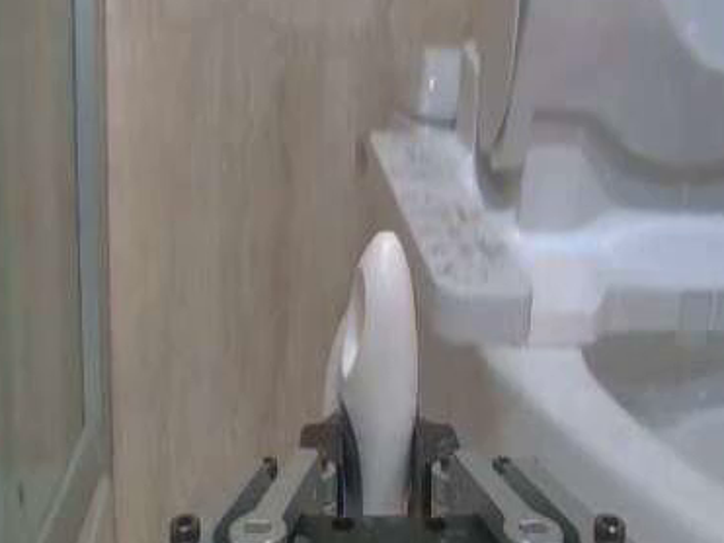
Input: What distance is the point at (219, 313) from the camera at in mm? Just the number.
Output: 900
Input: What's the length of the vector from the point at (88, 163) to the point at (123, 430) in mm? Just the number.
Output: 283
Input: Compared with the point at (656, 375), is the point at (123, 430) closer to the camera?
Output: nope
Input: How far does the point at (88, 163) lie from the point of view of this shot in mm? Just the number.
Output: 822
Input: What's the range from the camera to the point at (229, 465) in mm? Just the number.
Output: 936
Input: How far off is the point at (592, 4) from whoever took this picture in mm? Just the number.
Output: 512
